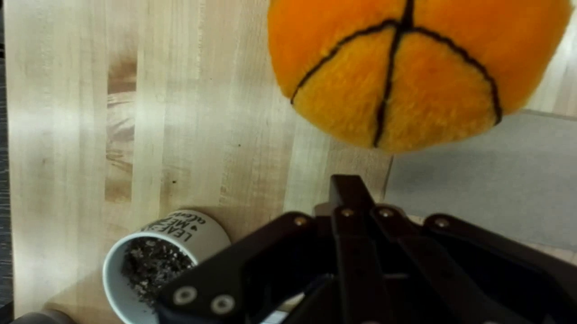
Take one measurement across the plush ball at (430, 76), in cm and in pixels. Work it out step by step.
Actual span: about 11.6 cm
Opposite edges: (275, 76), (542, 76)
Apparent span = 542 - 275 = 267 px
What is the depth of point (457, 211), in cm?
22.3
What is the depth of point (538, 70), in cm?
13.1
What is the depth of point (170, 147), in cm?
26.6
